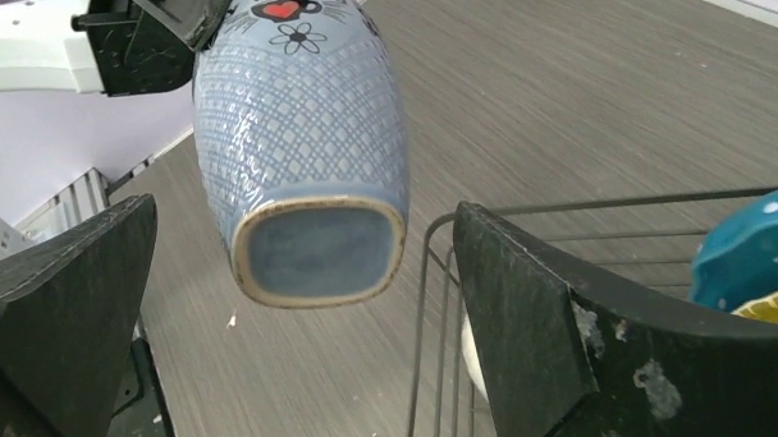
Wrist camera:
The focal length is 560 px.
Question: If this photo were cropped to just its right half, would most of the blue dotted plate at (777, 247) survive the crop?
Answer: yes

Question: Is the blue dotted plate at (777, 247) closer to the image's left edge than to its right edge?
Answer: no

